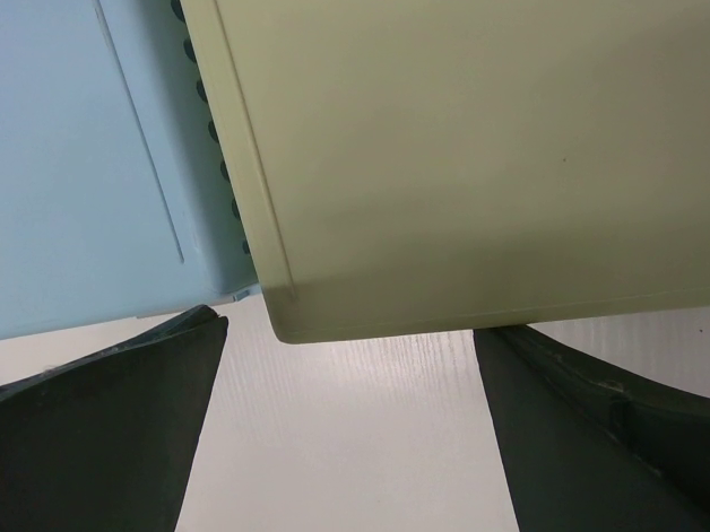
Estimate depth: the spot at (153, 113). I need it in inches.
5.9
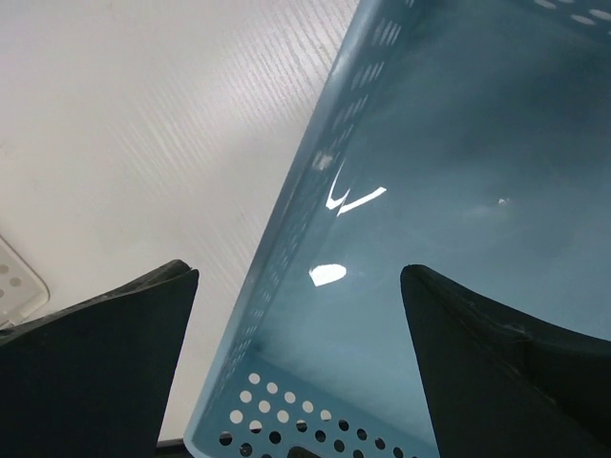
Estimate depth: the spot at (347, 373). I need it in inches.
11.0
